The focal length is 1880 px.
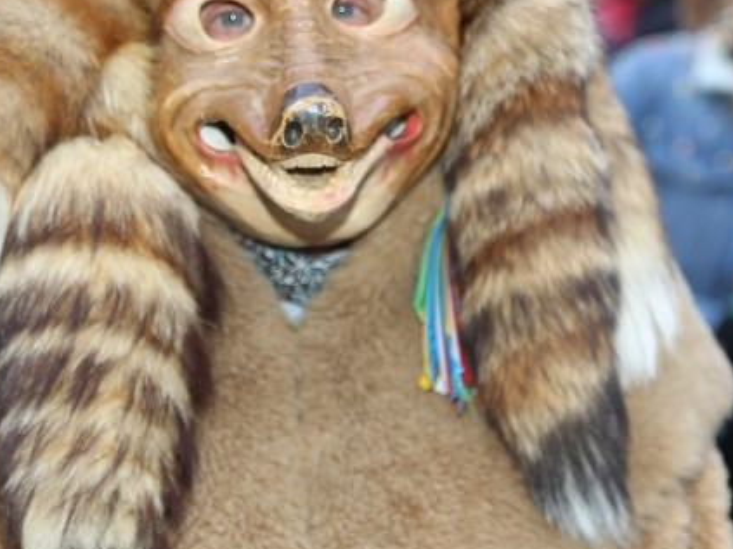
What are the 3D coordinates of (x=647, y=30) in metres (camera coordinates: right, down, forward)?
(1.19, -1.04, 7.93)

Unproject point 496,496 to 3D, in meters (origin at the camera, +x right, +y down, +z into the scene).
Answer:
(0.14, 0.23, 1.96)

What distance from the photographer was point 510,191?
6.30 ft

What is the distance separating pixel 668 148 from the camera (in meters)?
3.30

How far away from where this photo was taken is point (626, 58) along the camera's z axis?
3.54 meters

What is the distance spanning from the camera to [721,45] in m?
3.36

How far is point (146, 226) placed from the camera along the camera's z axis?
6.10 feet

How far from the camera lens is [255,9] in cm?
188

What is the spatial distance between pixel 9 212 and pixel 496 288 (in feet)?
1.61

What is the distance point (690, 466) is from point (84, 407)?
636 millimetres

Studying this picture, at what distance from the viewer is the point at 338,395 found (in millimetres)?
2013

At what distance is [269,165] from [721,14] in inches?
72.5

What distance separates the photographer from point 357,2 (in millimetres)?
1913

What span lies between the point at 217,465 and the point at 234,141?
0.33 m

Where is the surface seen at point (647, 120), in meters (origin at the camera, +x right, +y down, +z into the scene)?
(0.50, -0.28, 3.34)

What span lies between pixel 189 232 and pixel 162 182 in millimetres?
60

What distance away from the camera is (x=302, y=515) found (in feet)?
6.41

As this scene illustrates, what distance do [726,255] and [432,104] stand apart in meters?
1.44
